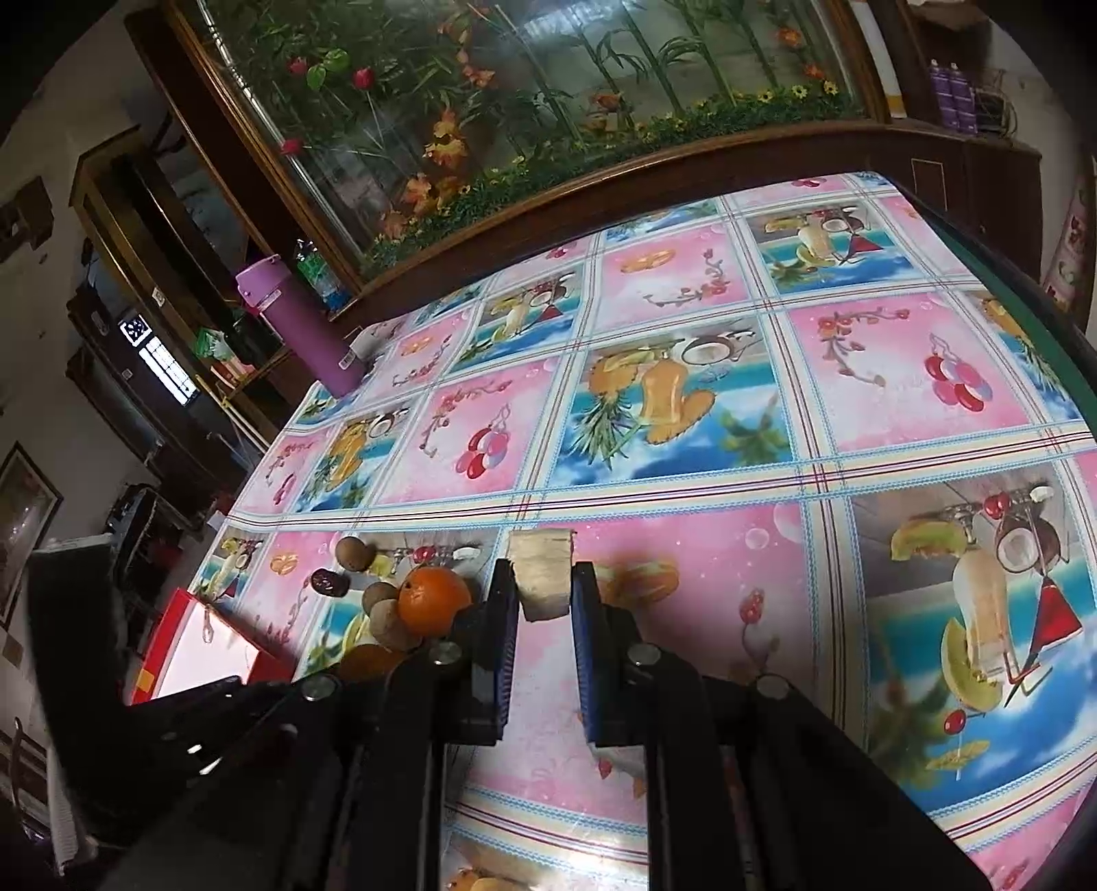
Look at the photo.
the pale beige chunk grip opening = 1.6 centimetres
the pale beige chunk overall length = 2.7 centimetres
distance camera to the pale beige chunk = 11.5 centimetres
